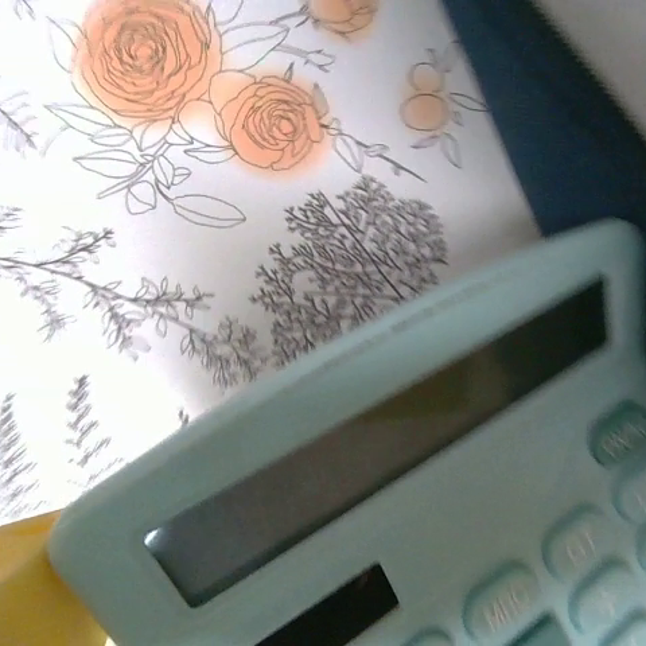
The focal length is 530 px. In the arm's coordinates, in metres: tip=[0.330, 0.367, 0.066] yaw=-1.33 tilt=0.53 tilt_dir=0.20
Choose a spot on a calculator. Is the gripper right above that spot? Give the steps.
Calculator: at (447, 478)
Going straight down, the gripper lands at: (394, 522)
Offset right in the image ~ 0.010 m
Offset up in the image ~ 0.008 m
Image right, in the arm's axes = (cos(yaw), sin(yaw)) = (cos(-1.33), sin(-1.33)) = (0.238, -0.971)
Image up, in the arm's axes = (-sin(yaw), cos(yaw)) = (0.971, 0.238)
Move = offset right * image right + offset up * image up = 0.010 * (0.238, -0.971) + 0.008 * (0.971, 0.238) = (0.010, -0.008) m
New position = tip + move = (0.330, 0.367) + (0.010, -0.008) = (0.340, 0.359) m
Length of the move = sqrt(0.010**2 + (-0.008)**2) = 0.013 m
Lined up (within 0.02 m)? 0.013 < 0.02, so yes
